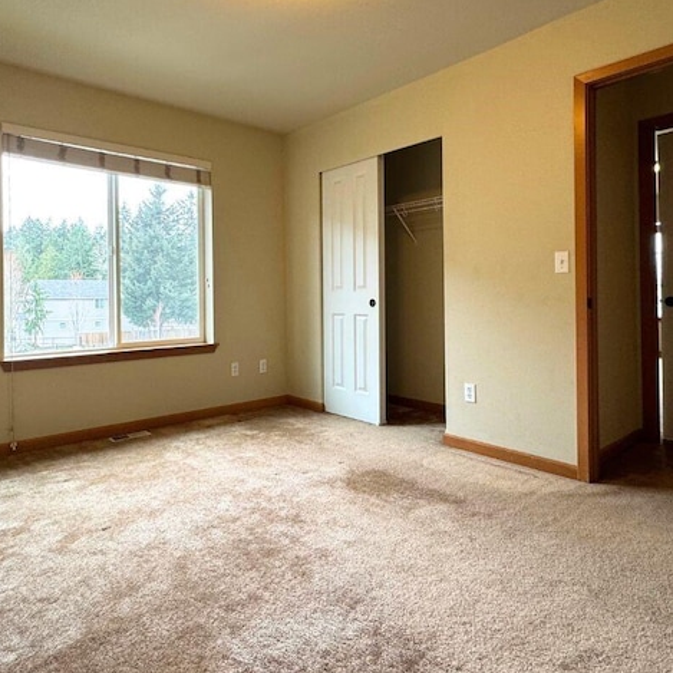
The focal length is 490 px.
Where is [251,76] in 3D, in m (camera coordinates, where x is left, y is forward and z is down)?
(0.60, 3.23, -1.82)

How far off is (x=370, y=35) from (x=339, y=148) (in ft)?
4.31

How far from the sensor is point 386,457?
3.22 meters

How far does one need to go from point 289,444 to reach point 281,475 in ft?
2.03

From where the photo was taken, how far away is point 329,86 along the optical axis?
3.45 m

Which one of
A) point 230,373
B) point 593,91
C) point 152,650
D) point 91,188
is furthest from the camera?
point 230,373

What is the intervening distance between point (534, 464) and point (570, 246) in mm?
1272

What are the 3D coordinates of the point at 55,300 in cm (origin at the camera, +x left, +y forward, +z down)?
(199, 325, -26)

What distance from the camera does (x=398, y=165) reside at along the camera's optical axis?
4625 millimetres

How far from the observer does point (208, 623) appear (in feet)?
5.10

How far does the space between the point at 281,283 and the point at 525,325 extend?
235 centimetres

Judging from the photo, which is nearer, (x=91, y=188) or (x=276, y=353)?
(x=91, y=188)

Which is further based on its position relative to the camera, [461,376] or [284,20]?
[461,376]

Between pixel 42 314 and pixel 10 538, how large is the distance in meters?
1.71

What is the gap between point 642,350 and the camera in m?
3.67

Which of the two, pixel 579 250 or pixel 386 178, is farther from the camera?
pixel 386 178

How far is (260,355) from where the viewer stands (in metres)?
4.50

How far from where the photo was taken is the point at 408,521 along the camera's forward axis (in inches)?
90.2

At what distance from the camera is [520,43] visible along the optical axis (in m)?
2.89

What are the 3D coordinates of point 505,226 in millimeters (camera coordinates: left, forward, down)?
(-1029, 3078, -695)

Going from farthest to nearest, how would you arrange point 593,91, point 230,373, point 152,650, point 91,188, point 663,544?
point 230,373 → point 91,188 → point 593,91 → point 663,544 → point 152,650

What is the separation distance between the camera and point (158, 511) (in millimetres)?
2312

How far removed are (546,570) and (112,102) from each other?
3847mm
